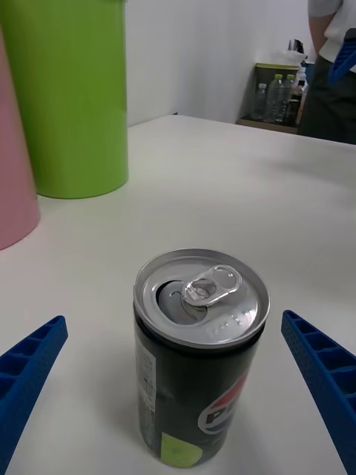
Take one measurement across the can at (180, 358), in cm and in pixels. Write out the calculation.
True span ≈ 4.7 cm
Endpoints: (136, 358), (253, 358)
Span in the image = 253 − 136 = 117 px
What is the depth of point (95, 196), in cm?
39.7
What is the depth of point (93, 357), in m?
0.199
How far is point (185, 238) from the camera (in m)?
0.326
